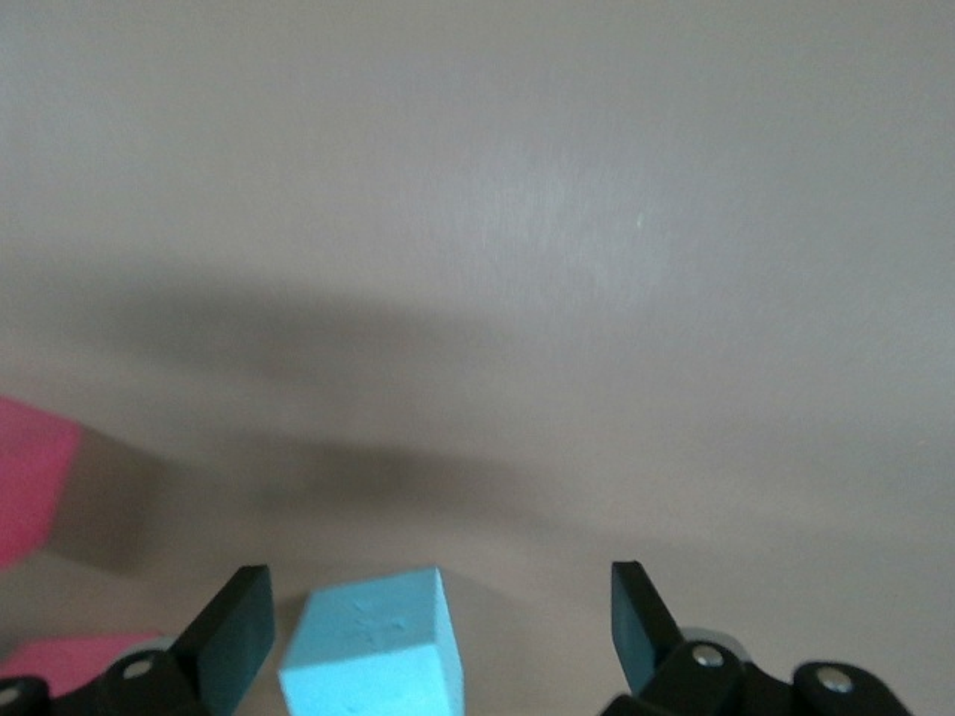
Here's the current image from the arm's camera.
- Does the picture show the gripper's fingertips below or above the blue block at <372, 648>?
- Above.
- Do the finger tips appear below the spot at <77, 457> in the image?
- Yes.
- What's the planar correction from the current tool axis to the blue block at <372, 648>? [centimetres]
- Left 3.1 centimetres / down 5.8 centimetres.
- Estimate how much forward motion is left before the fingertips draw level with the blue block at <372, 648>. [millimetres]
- Approx. 52 millimetres.
